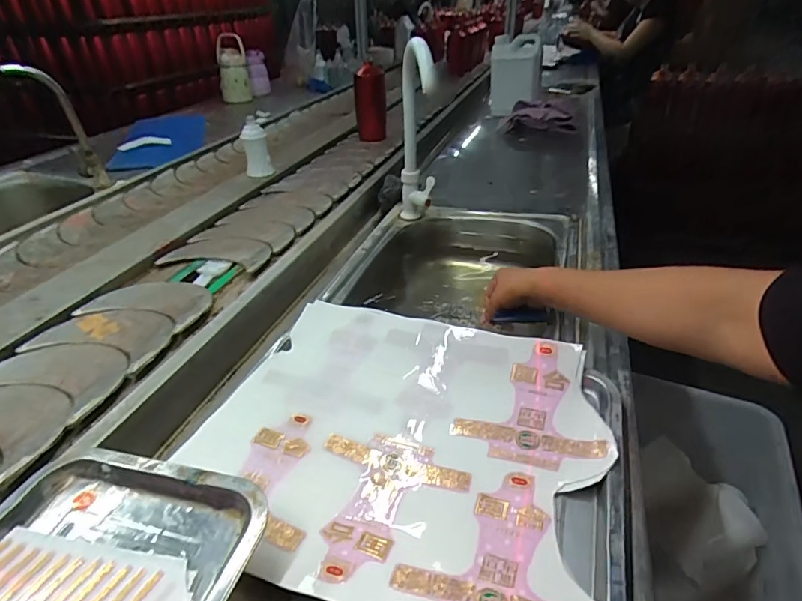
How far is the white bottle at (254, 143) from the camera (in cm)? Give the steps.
Endpoints: (249, 115), (261, 177)
True span ≈ 14.0 cm
Span in pixels = √((261 - 249)² + (177 - 115)²) = 63 px
Focal length ≈ 490 px
Depth = focal length · true span / span in pixels = 490 · 14.0 / 63 = 108.9 cm
